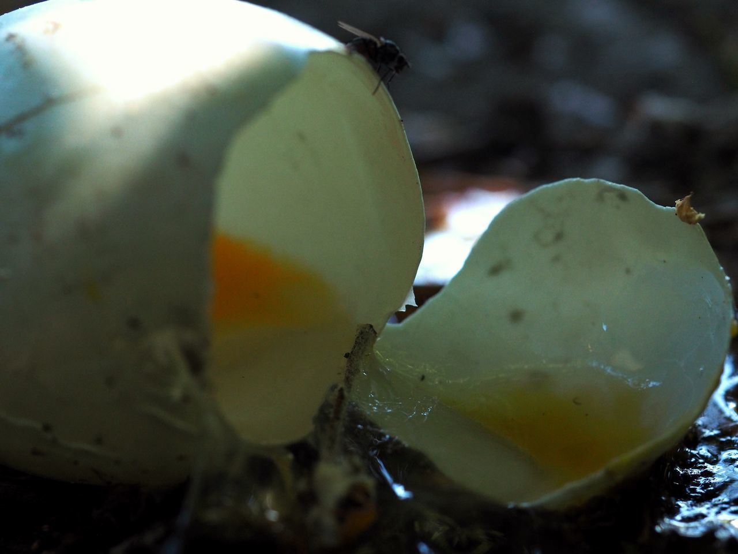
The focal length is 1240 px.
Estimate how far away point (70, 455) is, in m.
0.098
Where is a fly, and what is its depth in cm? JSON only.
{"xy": [377, 53], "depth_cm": 10.8}
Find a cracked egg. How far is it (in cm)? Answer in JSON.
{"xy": [558, 348], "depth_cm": 11.3}
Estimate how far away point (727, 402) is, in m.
0.124
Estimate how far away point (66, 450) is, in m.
0.097
